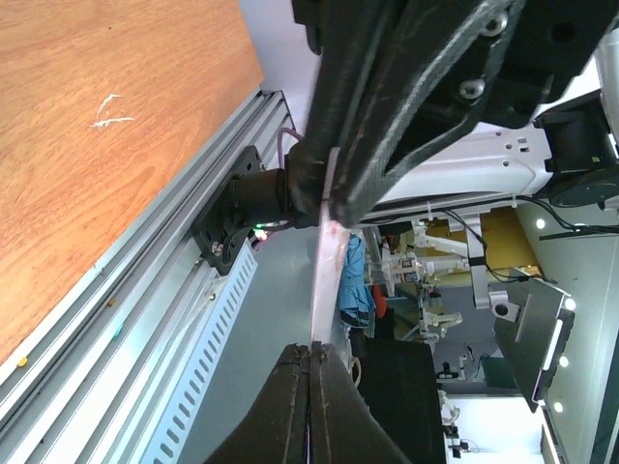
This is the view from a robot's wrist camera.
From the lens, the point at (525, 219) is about 450.7 cm away.
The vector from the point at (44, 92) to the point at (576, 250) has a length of 508.3 cm.
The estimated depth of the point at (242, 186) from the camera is 43.5 cm.
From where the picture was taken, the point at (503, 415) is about 339.0 cm away.
